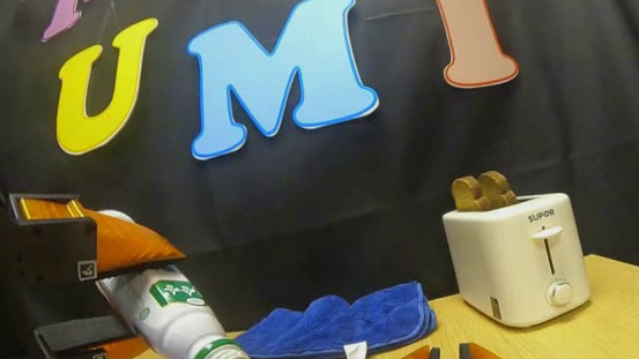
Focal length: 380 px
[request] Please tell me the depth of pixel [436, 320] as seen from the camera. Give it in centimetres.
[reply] 44.3
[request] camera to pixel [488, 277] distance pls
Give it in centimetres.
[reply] 38.6
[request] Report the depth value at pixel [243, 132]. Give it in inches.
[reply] 26.8
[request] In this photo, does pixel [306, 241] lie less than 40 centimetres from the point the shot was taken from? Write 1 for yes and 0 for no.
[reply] 0
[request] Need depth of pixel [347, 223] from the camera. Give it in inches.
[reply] 25.1
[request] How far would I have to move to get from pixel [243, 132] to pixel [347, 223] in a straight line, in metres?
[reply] 0.269
